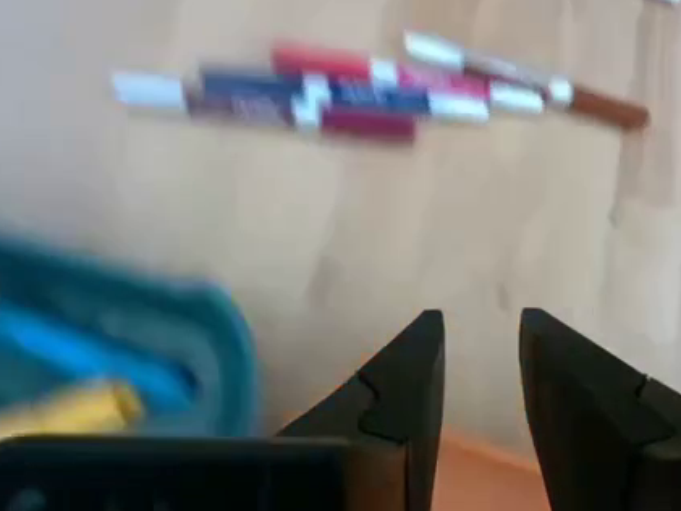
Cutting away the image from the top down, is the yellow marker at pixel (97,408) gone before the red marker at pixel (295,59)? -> no
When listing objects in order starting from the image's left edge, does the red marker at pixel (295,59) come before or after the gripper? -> before
